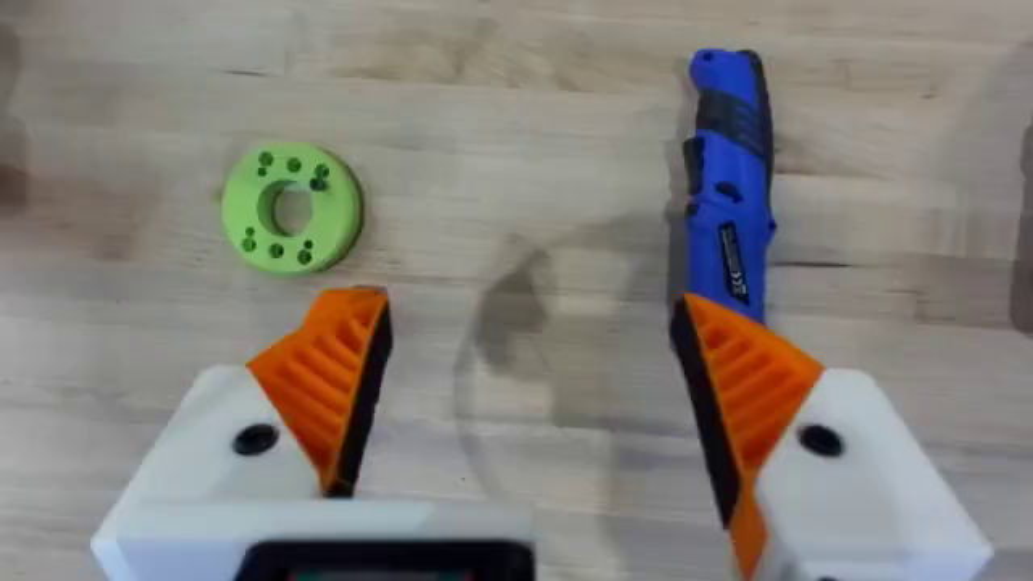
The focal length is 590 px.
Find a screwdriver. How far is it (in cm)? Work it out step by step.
Position in the image: (730, 179)
Edge pixels: (687, 186), (769, 184)
Span in the image = √((769 - 687)² + (186 - 184)²) = 82 px
Real span ≈ 4.8 cm
Depth = focal length · real span / span in the image = 590 · 4.8 / 82 = 34.5 cm
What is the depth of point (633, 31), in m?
0.393
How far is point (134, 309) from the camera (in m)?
0.415
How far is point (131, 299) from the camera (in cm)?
41.5
